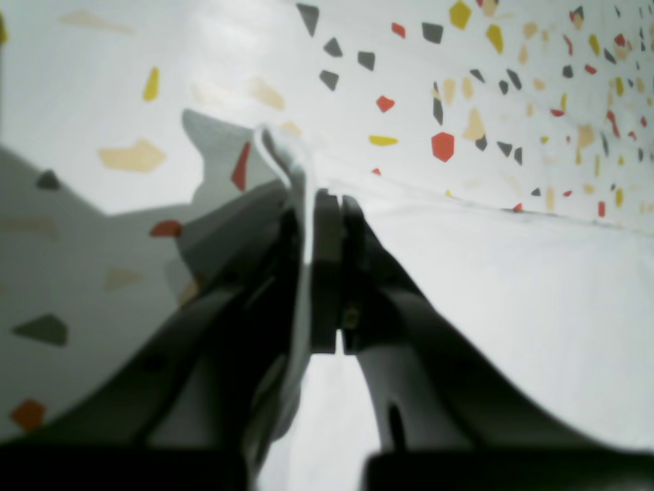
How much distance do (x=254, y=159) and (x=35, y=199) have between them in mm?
58

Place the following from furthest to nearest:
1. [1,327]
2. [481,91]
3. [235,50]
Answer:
[481,91] → [235,50] → [1,327]

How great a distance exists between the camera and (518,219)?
18.7 cm

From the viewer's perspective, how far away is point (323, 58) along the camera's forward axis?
0.133 metres

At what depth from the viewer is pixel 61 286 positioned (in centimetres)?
9.0

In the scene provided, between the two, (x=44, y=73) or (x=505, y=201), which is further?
(x=505, y=201)

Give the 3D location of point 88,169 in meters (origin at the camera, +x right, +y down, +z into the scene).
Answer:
(-0.061, -0.020, 0.094)

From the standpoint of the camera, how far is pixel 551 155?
0.209 metres

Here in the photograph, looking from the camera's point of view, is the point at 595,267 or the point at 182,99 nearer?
the point at 182,99

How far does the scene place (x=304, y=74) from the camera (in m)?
0.128

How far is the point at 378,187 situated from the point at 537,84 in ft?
0.438

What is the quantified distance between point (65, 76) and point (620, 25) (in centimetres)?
34.8

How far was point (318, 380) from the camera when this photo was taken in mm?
121

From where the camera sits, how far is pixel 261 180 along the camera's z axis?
0.116 meters

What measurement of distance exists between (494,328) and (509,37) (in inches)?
5.83

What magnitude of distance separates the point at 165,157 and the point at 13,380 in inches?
2.58

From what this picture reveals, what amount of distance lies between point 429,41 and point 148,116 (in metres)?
0.123

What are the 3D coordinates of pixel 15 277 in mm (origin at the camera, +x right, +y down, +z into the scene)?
(-73, 8, 85)

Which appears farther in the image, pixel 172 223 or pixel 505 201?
pixel 505 201

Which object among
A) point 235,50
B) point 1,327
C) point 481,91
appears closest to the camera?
point 1,327

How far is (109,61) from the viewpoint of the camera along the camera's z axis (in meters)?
0.097

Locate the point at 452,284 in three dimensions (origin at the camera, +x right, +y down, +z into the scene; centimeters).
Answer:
(5.4, 1.7, 16.2)

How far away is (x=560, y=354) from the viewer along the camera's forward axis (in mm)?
209
